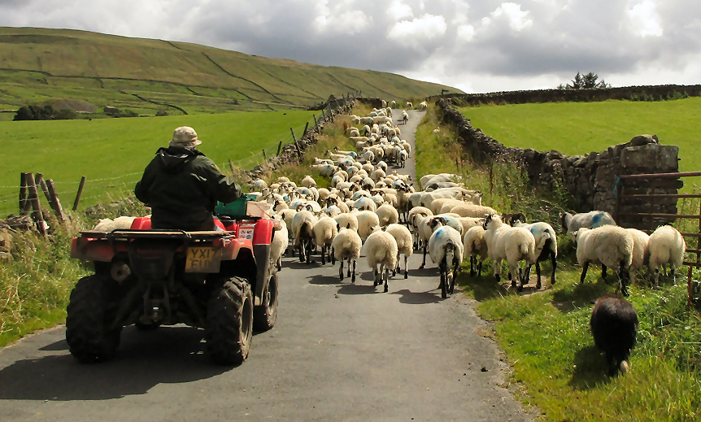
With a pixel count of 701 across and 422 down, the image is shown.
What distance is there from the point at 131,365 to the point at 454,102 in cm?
5159

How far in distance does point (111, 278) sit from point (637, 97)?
47991mm

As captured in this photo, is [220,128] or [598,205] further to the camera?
[220,128]

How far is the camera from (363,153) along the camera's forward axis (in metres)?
33.6

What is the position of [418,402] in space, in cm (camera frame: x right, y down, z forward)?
(65, 184, 577)

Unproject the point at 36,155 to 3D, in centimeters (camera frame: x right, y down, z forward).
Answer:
(-2135, -376, 4045)

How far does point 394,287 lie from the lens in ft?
37.9

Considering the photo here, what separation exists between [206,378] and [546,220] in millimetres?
11136

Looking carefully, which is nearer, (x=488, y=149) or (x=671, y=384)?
(x=671, y=384)

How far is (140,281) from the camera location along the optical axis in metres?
6.49

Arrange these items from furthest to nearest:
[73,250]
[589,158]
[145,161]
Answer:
[145,161], [589,158], [73,250]

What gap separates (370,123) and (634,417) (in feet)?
129

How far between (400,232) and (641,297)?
5032 mm

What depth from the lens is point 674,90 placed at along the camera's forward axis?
4587cm

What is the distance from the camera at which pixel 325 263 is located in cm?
1444

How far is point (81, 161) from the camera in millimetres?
38498

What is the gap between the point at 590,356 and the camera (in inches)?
261

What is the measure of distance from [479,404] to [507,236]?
558 cm

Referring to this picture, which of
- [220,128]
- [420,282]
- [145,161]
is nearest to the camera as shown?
[420,282]

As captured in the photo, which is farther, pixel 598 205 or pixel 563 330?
pixel 598 205

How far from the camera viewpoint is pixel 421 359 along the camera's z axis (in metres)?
7.09

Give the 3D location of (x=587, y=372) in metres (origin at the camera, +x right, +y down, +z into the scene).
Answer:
(2.47, 1.69, 6.25)

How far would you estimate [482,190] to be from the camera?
21654 millimetres
